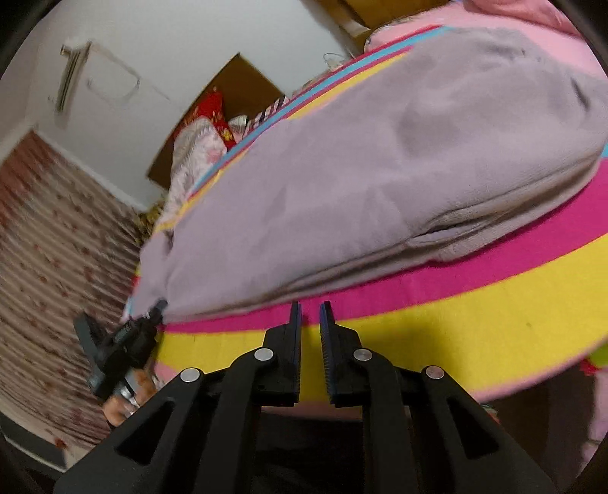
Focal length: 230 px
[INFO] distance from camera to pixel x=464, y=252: 3.7 inches
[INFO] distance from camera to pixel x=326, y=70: 46.4 inches
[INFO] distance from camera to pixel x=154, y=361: 11.9 inches
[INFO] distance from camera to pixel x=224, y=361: 7.3 inches
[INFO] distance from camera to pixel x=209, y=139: 46.3 inches
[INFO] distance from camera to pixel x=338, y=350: 3.4 inches
